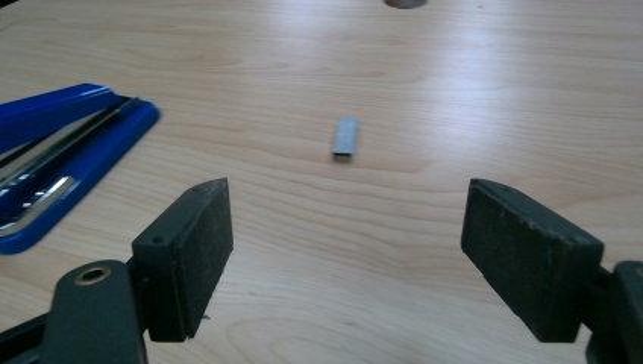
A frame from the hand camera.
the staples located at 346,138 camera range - 21.6 cm
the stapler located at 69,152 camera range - 21.5 cm
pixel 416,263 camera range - 16.3 cm
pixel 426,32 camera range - 32.1 cm
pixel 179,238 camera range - 6.8 cm
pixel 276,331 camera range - 14.6 cm
